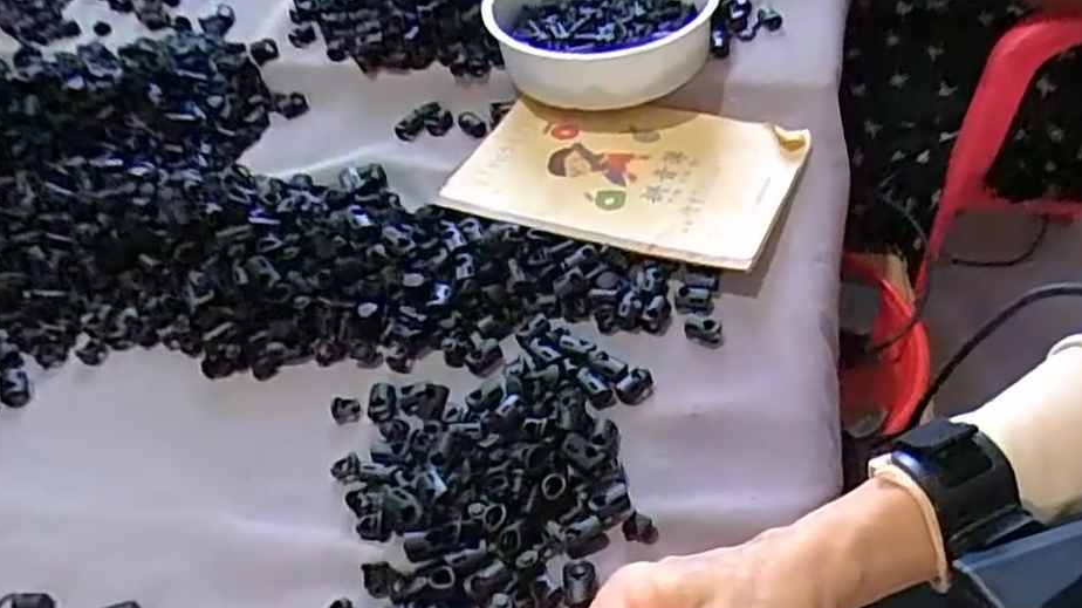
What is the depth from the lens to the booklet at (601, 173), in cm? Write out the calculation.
Edge pixels: (472, 152), (786, 203)
Physical span across the view: about 20.6 cm
Apparent span = sqrt((786 - 472)^2 + (203 - 152)^2) = 318 px
Focal length: about 770 px
Distance = focal length * physical span / apparent span = 770 * 20.6 / 318 = 49.9 cm
